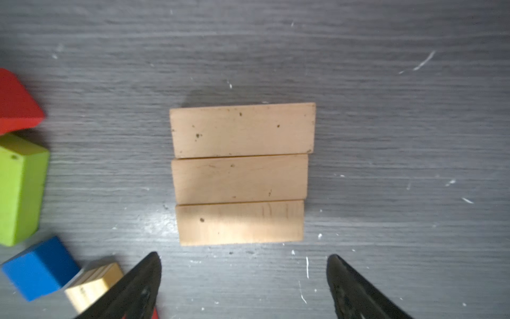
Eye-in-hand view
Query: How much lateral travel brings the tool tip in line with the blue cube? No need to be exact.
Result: 129 millimetres to the left.
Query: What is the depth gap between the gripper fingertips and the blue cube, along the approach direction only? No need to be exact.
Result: Roughly 12 millimetres.
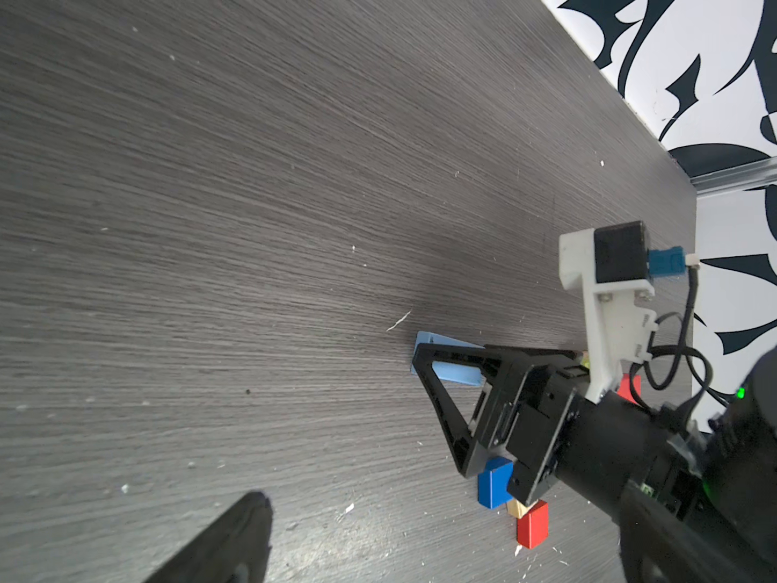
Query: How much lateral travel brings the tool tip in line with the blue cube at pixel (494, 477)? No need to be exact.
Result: 46 millimetres to the right.
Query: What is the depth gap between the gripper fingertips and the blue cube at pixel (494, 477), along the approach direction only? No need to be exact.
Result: Roughly 141 millimetres.
